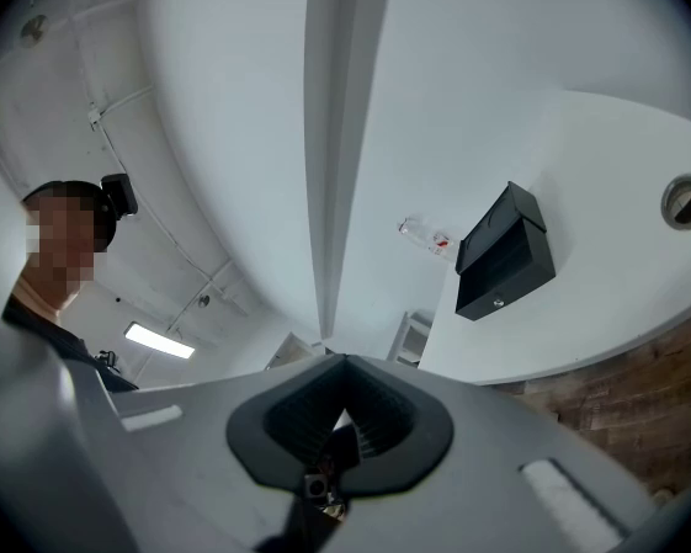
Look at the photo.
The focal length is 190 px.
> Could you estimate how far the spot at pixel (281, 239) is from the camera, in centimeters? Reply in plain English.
Its depth is about 118 cm.
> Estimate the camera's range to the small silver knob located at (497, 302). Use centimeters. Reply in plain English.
Looks like 32 cm.
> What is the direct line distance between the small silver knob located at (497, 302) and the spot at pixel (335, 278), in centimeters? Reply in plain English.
Straight line: 124 cm.
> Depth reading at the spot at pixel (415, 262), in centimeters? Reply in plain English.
Around 94 cm.
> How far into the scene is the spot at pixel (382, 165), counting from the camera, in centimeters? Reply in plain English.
I'd say 65 cm.
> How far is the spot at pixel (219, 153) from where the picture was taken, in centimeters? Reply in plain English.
It's about 83 cm away.
